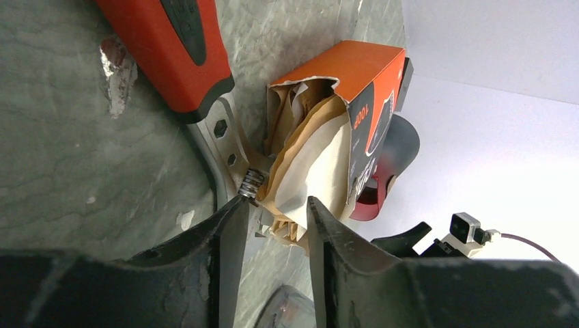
### depth from camera for the surface at x=37, y=167
Approx. 8.0 centimeters

### How far from the camera would you say the brown paper coffee filters near x=314, y=157 is?
Approx. 15.4 centimeters

### From the viewpoint of this shot, is the orange cardboard box near x=341, y=65 under 40 centimeters away? (Y/N)
Y

### What depth would a depth sensor at the camera report for the surface at x=473, y=229?
Approx. 48.8 centimeters

### Using depth, how far is the brown paper coffee filters near x=314, y=157 from the orange cardboard box near x=341, y=65?
Approx. 7.7 centimeters

